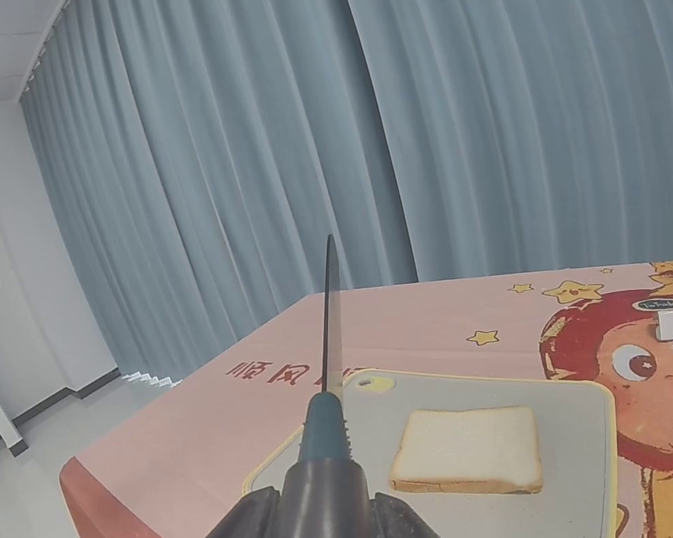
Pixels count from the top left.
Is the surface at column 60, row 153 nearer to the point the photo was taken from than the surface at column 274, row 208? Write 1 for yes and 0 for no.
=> 0
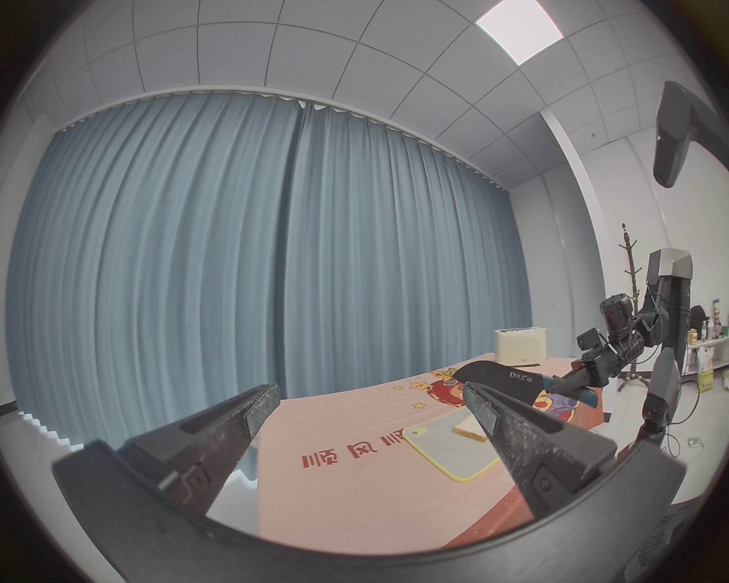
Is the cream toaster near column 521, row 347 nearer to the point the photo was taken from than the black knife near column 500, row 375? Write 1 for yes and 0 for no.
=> 0
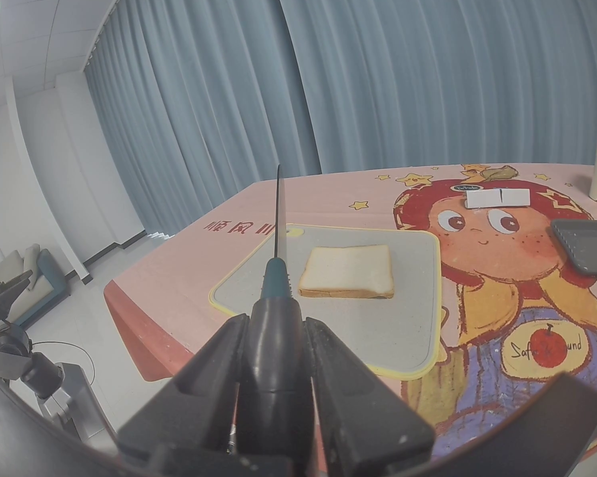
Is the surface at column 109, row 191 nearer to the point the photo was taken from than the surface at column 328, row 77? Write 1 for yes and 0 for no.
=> 0
